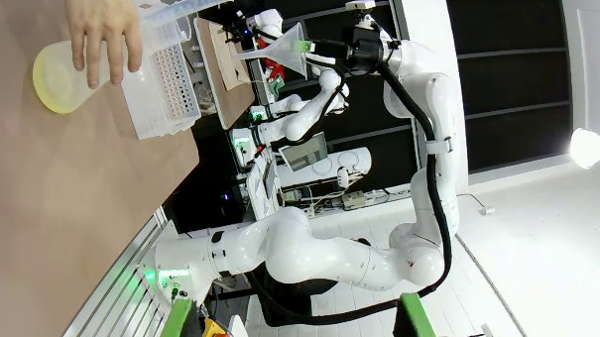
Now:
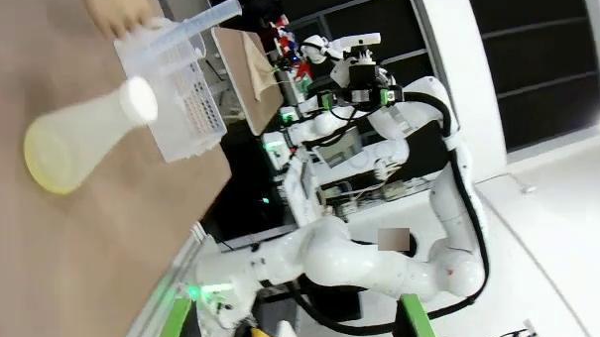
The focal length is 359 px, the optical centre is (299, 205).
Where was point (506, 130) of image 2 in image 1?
[470, 151]
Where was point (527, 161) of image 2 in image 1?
[489, 183]
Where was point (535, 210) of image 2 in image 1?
[493, 231]
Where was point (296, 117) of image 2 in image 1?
[265, 116]
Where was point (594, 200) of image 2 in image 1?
[553, 226]
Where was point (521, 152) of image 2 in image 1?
[484, 173]
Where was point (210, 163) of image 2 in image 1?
[181, 147]
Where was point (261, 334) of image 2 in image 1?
[213, 325]
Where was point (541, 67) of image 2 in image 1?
[514, 93]
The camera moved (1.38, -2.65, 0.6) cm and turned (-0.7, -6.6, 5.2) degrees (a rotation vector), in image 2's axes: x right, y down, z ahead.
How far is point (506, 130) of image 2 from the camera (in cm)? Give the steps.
Same point in image 1: (470, 151)
Lens distortion: too large to triangulate
Estimated depth: about 423.6 cm
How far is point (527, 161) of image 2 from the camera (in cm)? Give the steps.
Same point in image 1: (489, 183)
Lens distortion: too large to triangulate
Estimated depth: about 408.4 cm
